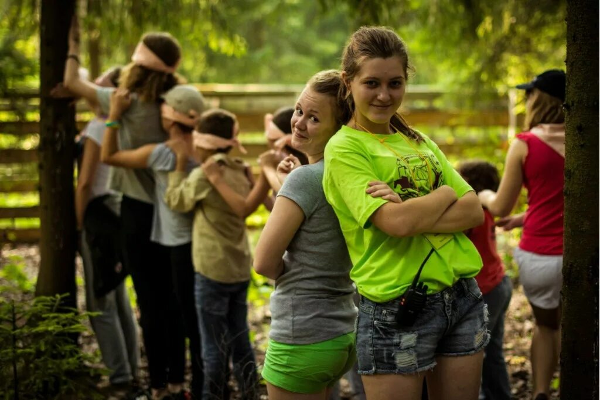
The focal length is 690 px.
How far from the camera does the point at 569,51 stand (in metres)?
2.66

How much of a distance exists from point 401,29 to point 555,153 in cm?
616

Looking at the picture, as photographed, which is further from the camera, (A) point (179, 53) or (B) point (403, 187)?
(A) point (179, 53)

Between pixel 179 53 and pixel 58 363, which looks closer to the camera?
pixel 58 363

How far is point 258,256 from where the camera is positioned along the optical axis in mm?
2633

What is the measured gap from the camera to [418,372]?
2.37 meters

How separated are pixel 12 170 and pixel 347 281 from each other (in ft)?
29.7

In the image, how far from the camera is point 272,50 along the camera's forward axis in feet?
64.2

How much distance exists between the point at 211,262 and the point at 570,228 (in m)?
2.02

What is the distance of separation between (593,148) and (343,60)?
1.00 meters

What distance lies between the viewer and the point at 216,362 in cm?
399

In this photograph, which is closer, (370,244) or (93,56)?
(370,244)

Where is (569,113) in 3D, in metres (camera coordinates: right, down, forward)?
(1.04, -0.33, 2.67)

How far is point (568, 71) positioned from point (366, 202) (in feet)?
3.29

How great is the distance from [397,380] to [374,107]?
3.17 feet

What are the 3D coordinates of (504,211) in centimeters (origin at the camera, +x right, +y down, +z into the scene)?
(115, 6, 390)

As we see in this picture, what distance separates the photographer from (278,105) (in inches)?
477

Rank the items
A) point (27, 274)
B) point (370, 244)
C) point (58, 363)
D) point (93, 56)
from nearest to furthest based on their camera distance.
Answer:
point (370, 244)
point (58, 363)
point (27, 274)
point (93, 56)

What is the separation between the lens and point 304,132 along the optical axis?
9.03 feet

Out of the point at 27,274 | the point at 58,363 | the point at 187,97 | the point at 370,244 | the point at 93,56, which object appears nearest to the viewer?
the point at 370,244

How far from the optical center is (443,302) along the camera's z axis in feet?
7.87

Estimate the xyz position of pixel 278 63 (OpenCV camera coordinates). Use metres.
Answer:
(-0.65, -4.17, 21.22)

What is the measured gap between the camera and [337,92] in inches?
109
